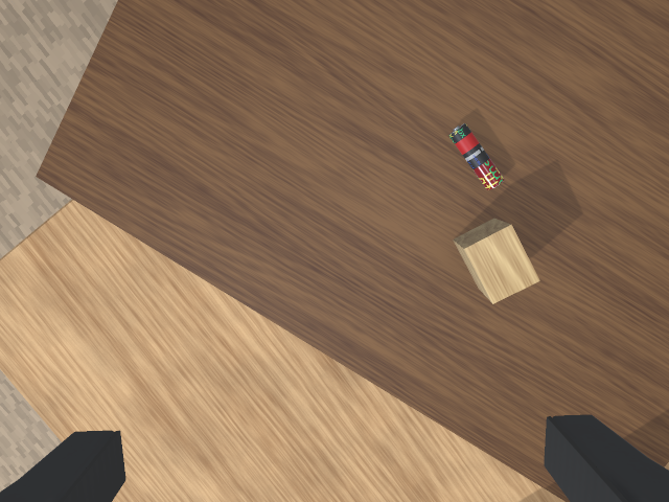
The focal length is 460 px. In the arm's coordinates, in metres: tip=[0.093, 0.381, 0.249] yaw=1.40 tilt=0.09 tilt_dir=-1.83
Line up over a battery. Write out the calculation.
Battery: pixel (476, 157)
Where the gripper would land: (360, 250)
Error right in the image ≈ 0.084 m
Error up in the image ≈ 0.069 m
Image right, in the arm's axes = (cos(yaw), sin(yaw)) = (cos(1.40), sin(1.40)) = (0.170, 0.985)
Image up, in the arm's axes = (-sin(yaw), cos(yaw)) = (-0.985, 0.170)
Move = error right * image right + error up * image up = 0.084 * (0.170, 0.985) + 0.069 * (-0.985, 0.170) = (-0.054, 0.094) m
New position = tip + move = (0.093, 0.381) + (-0.054, 0.094) = (0.039, 0.475) m
Distance to move = sqrt((-0.054)^2 + 0.094^2) = 0.108 m
Lined up before the move (within 0.02 m)? 0.108 >= 0.02, so no
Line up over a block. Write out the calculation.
Block: pixel (497, 259)
Where the gripper would land: (360, 250)
Error right in the image ≈ 0.093 m
Error up in the image ≈ 0.000 m
Image right, in the arm's axes = (cos(yaw), sin(yaw)) = (cos(1.40), sin(1.40)) = (0.170, 0.985)
Image up, in the arm's axes = (-sin(yaw), cos(yaw)) = (-0.985, 0.170)
Move = error right * image right + error up * image up = 0.093 * (0.170, 0.985) + 0.000 * (-0.985, 0.170) = (0.016, 0.092) m
New position = tip + move = (0.093, 0.381) + (0.016, 0.092) = (0.109, 0.473) m
Distance to move = sqrt(0.016^2 + 0.092^2) = 0.093 m
Lined up before the move (within 0.02 m)? 0.093 >= 0.02, so no
